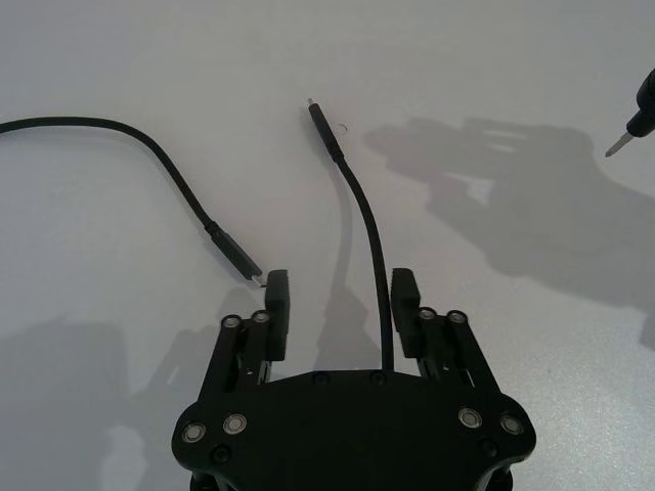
Q: how far away is the spot at pixel [270, 147] from the camera in this shot
A: 223 mm
Q: What is the depth value of the spot at pixel [306, 330]?
A: 186 mm
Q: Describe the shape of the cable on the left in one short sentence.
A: It is long and thin, curving downward to a straight connector at its end.
Q: Which is nearer in depth, the spot at pixel [187, 307] or the spot at pixel [235, 85]?
A: the spot at pixel [187, 307]
Q: Where along the depth axis is the table seen at [512, 83], counting from the camera?
A: 266 mm
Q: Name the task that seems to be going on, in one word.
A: Grasping
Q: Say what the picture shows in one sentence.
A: A black two-fingered gripper is over a pale surface with two black cable ends, while the tip of a pointed tool shows at the right edge and shadows fall across the surface.
